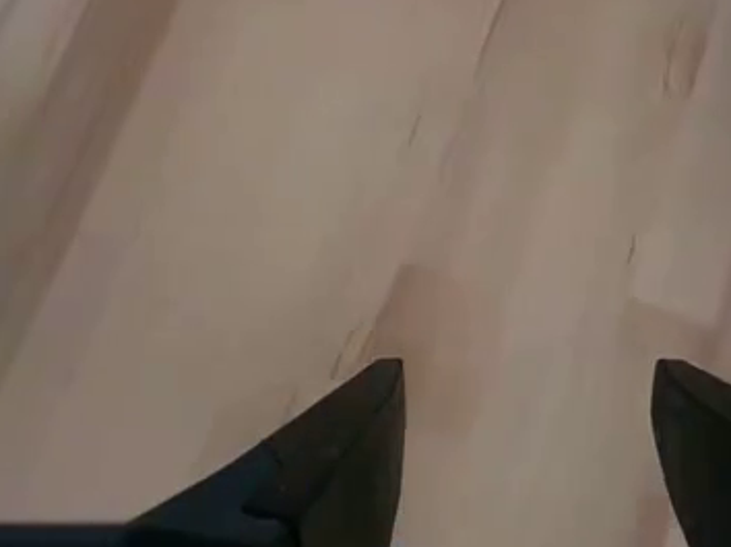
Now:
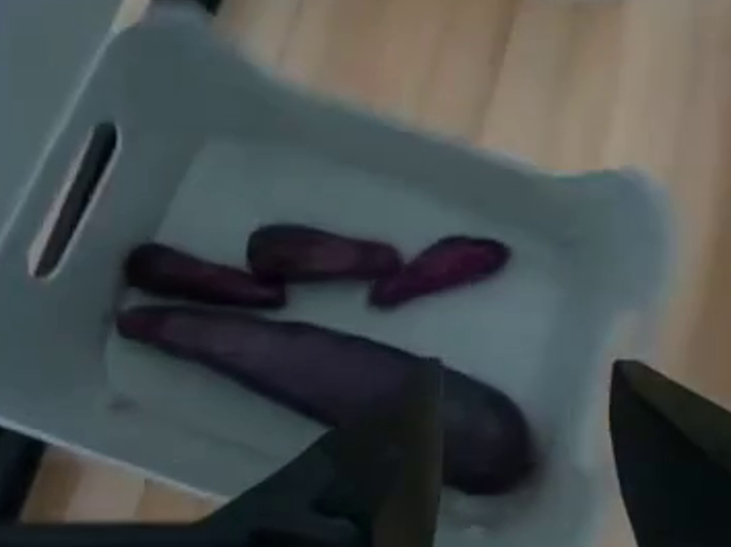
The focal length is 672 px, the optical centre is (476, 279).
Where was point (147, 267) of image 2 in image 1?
out of view
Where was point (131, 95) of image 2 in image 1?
out of view
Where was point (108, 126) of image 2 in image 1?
out of view
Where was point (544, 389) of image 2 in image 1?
out of view
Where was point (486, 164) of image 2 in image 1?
out of view
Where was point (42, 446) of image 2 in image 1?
out of view
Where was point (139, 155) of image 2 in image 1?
out of view
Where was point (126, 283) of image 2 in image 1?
out of view
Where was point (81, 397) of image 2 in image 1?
out of view
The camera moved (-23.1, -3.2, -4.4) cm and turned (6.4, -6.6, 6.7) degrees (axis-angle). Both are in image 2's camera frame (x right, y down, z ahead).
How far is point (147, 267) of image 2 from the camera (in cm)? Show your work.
Match in image 1: out of view, so can't triangulate
Depth by eye ≈ 25.9 cm
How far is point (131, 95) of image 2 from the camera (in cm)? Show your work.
Match in image 1: out of view, so can't triangulate
Depth by eye ≈ 22.2 cm
